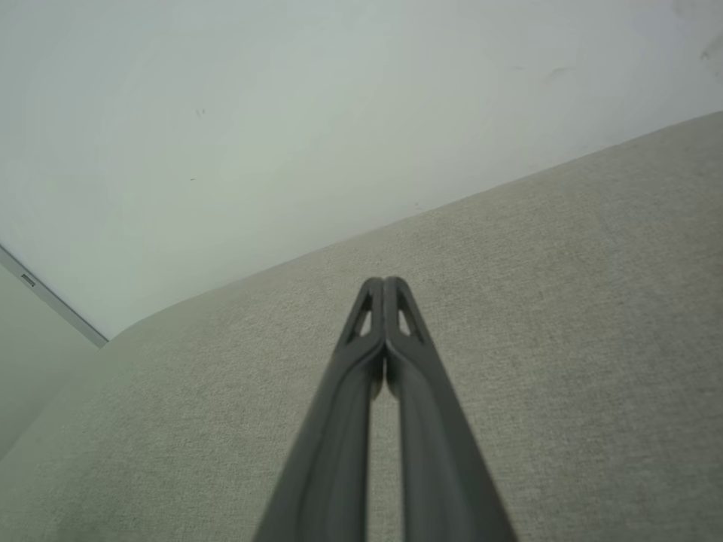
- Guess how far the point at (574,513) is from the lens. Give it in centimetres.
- Around 16.7 cm.
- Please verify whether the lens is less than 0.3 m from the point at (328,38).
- No.
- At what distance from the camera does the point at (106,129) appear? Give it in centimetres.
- 69.4 cm or so.
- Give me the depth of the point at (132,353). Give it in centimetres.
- It's 57.9 cm away.
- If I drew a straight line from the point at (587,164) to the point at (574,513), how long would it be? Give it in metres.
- Somewhere around 0.368 m.
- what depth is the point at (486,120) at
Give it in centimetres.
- Around 56.7 cm.
